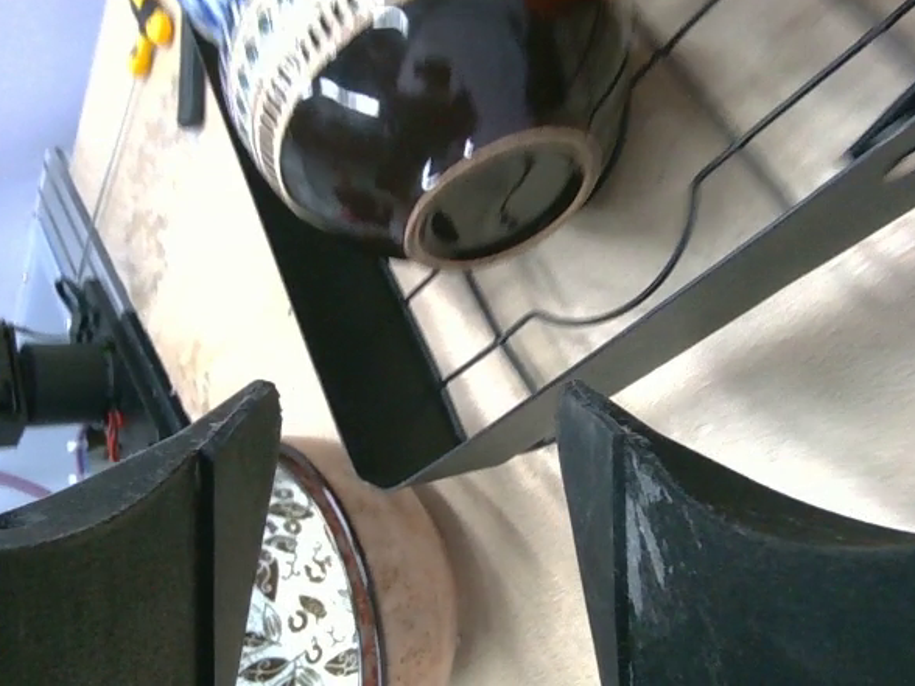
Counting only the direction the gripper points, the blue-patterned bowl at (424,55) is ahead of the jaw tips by 49 millimeters.
